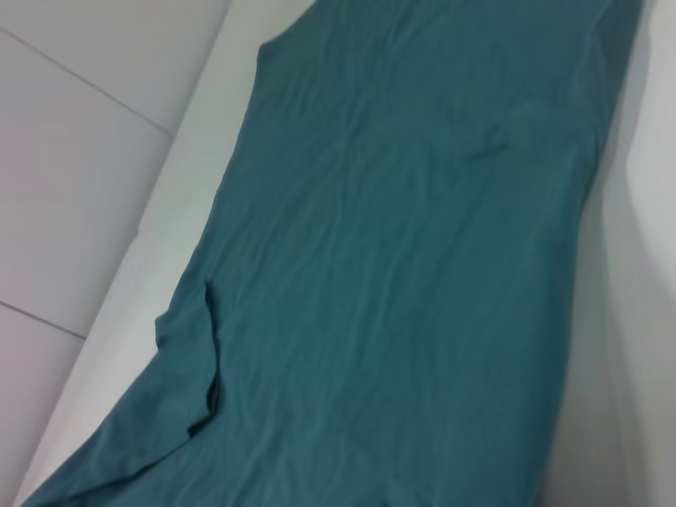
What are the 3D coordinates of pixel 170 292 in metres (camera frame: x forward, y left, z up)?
(0.732, 0.198, -0.040)

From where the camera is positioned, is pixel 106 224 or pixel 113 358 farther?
pixel 106 224

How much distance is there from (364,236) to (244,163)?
32.2 centimetres

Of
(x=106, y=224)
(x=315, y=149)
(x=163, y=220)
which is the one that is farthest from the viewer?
(x=106, y=224)

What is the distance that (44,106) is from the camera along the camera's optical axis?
40.63 inches

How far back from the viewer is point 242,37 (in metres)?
1.06

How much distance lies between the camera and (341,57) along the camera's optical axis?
0.64 metres

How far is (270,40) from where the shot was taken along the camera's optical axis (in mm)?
890

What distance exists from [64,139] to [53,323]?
0.30m

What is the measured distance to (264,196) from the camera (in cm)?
62.2

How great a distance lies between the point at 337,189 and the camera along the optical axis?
508 mm

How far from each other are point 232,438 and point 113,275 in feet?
2.18

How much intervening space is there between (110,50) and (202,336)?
76.4 centimetres

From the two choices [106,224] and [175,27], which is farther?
[175,27]

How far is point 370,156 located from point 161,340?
0.971 ft

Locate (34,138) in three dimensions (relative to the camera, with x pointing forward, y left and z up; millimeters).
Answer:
(1008, 482, 184)

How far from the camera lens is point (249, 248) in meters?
0.59

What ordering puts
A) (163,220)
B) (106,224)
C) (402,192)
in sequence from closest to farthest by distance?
(402,192) < (163,220) < (106,224)

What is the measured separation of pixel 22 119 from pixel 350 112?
0.68 m

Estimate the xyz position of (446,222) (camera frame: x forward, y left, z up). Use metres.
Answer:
(0.381, -0.061, 0.020)

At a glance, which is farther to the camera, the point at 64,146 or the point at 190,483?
the point at 64,146

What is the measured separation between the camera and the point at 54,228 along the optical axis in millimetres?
993

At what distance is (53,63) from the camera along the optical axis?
1.06 metres
